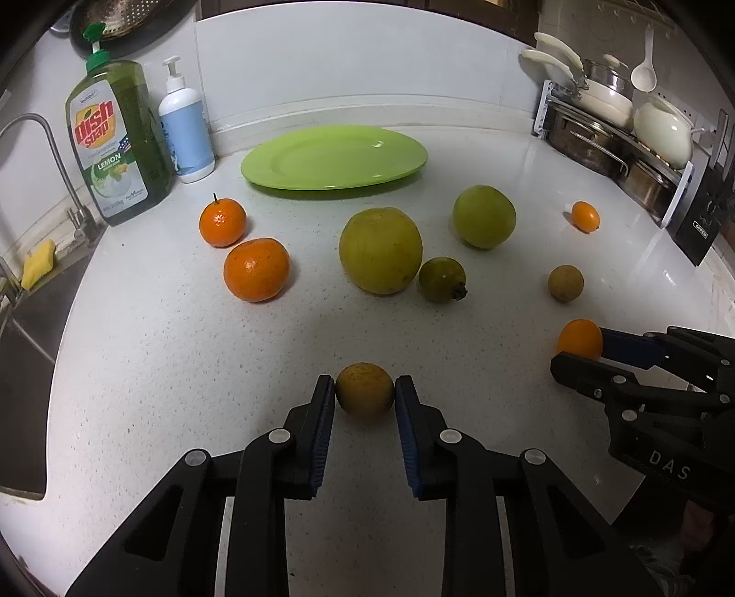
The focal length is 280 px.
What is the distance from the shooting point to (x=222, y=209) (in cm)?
18.8

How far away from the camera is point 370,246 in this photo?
14.4cm

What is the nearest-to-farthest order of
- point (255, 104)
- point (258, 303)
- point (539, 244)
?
point (258, 303) < point (539, 244) < point (255, 104)

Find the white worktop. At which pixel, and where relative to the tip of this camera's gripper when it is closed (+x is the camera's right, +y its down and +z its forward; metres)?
(160, 367), offset (-0.127, 0.000, 0.010)

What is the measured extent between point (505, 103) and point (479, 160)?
32.5cm

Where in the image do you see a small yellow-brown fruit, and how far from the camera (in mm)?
[364, 389], 113 mm

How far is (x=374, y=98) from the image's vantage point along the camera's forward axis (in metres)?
0.388

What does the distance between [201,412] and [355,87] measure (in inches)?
19.52

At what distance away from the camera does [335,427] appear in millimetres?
126

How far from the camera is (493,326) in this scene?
0.533ft

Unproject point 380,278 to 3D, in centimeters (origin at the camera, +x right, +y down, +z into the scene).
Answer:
(0.9, -1.8, 15.3)

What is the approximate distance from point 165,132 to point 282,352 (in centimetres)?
33.7

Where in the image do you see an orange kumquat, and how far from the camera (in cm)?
[580,340], 12.6 cm

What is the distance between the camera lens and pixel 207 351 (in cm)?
14.9

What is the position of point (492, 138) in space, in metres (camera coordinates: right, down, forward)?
(0.251, -0.340, 0.436)

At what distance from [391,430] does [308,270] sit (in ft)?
0.393

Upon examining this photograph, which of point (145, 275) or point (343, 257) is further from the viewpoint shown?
point (145, 275)

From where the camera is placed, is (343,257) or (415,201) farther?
(415,201)

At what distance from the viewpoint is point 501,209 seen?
0.175 metres

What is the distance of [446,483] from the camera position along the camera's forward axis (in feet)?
0.202
